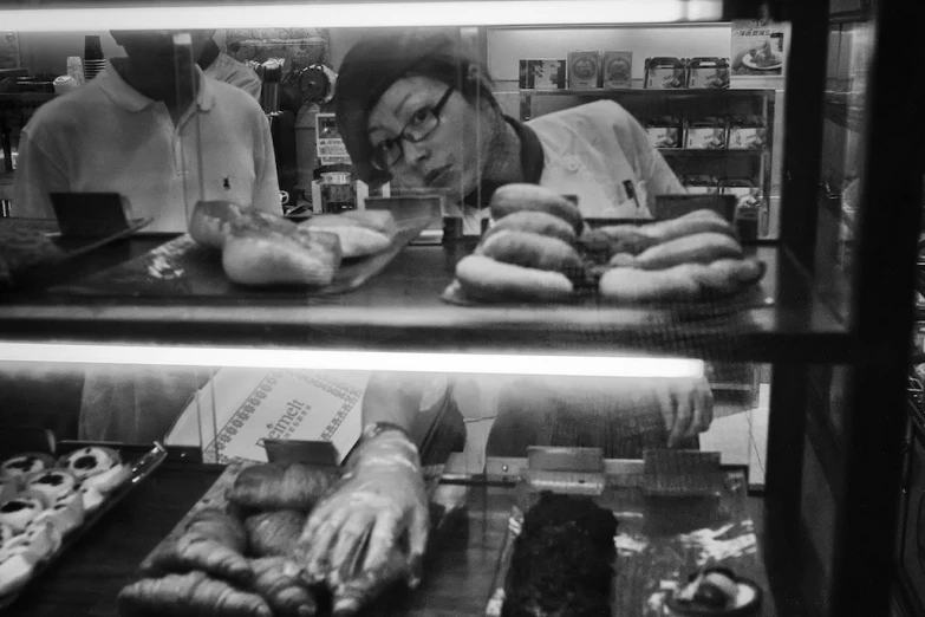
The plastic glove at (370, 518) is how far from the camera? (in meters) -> ~1.605m
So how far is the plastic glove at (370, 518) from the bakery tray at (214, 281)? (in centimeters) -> ~33.1cm
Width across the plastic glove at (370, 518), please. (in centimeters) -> ~12.9cm
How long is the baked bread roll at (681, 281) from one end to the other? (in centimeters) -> ~16.8cm
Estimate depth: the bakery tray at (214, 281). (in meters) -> ~1.496m
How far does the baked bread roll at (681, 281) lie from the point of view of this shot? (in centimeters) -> ~143.3cm
